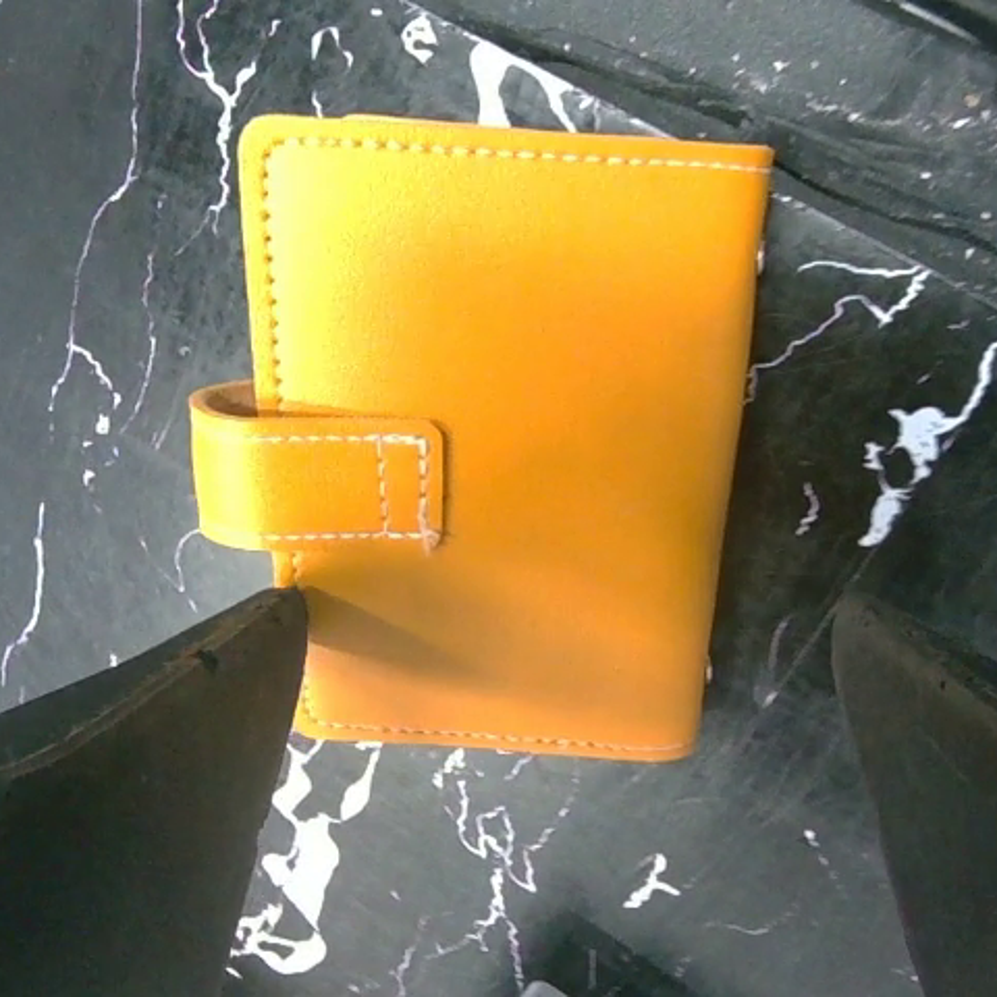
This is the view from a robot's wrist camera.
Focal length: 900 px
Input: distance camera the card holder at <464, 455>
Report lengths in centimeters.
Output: 13.6 cm
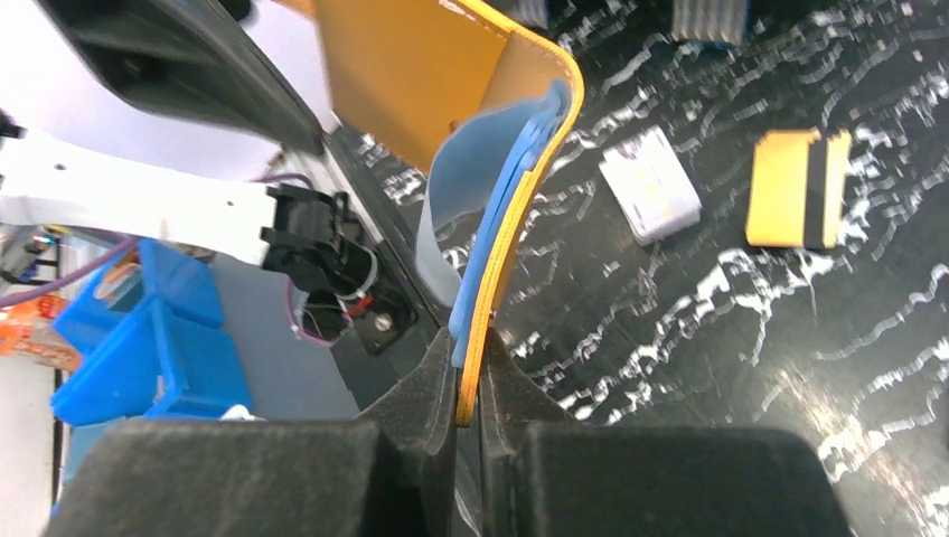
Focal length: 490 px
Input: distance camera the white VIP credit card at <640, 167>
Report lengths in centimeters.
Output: 43.0 cm
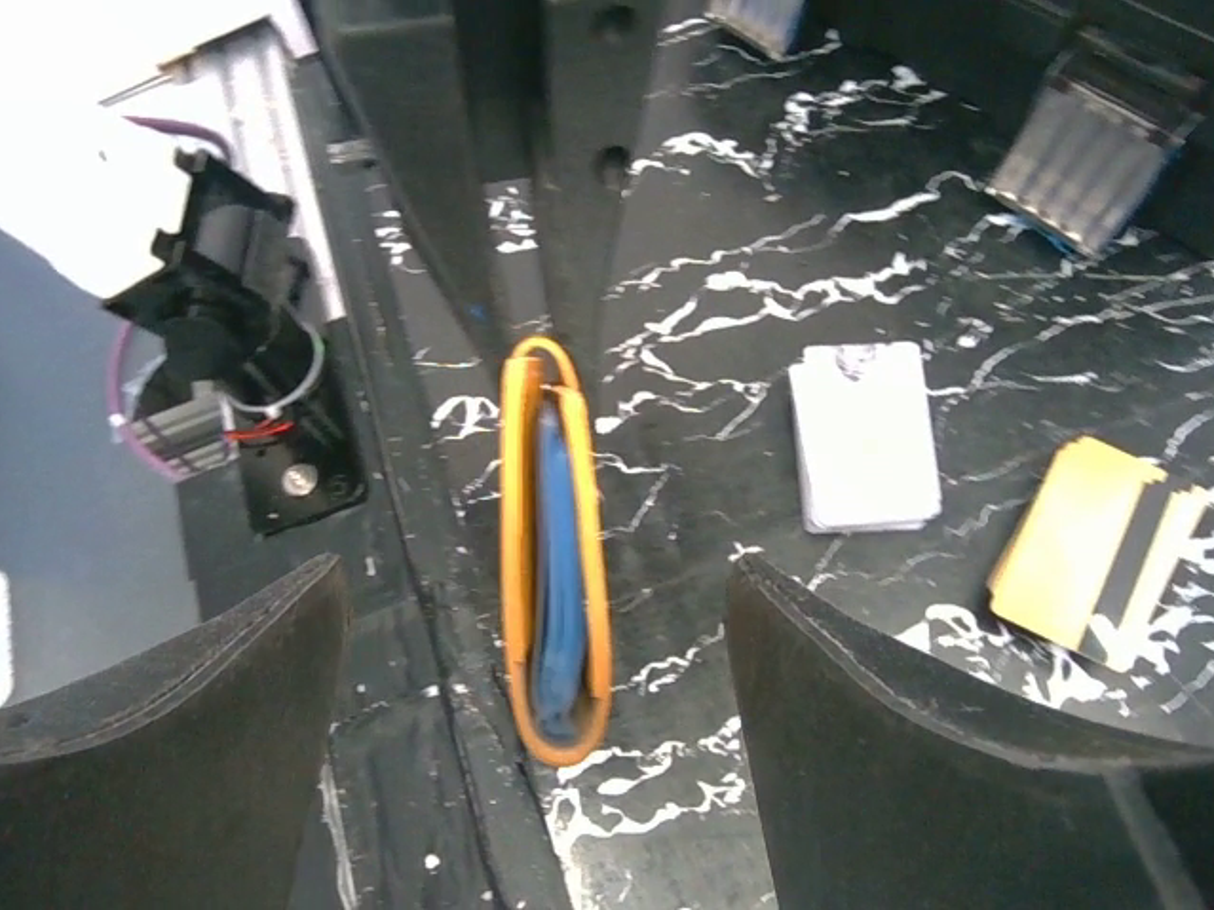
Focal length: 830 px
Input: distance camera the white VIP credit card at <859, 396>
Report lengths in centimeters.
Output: 40.5 cm
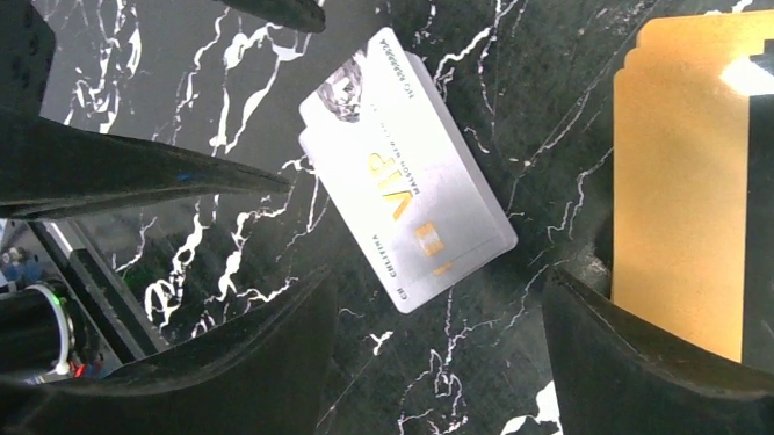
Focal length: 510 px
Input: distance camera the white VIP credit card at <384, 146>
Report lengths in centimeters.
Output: 18.8 cm
